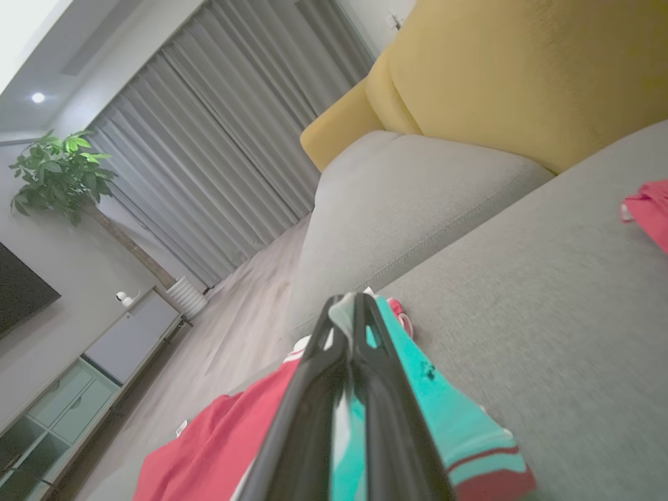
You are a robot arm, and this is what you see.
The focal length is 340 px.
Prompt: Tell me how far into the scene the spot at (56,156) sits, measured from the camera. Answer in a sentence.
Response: Along the camera's viewing axis, the spot at (56,156) is 290.2 centimetres out.

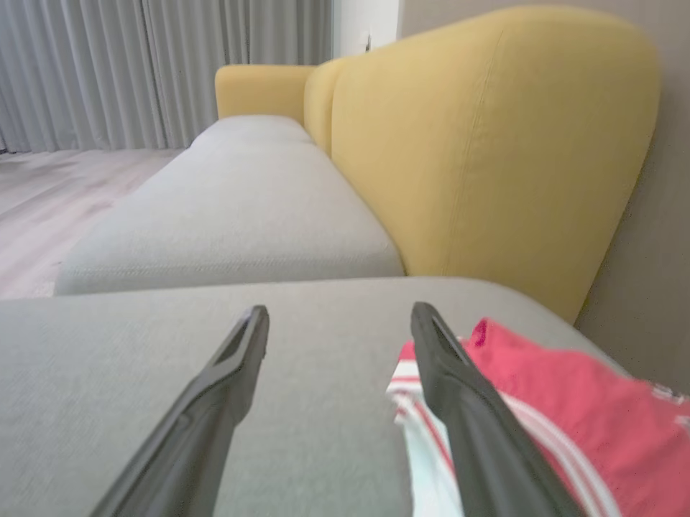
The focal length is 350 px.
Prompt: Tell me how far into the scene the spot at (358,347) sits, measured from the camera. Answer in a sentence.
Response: Along the camera's viewing axis, the spot at (358,347) is 29.6 centimetres out.

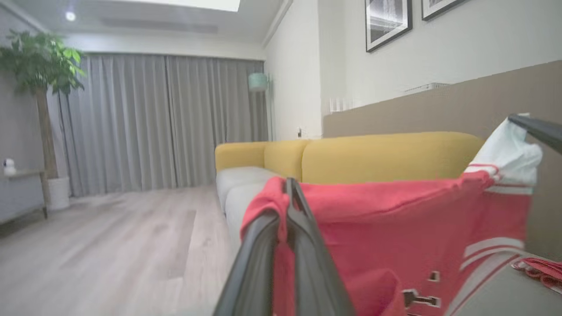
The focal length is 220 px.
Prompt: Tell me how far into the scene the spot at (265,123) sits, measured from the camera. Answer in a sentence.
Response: Along the camera's viewing axis, the spot at (265,123) is 371.2 centimetres out.

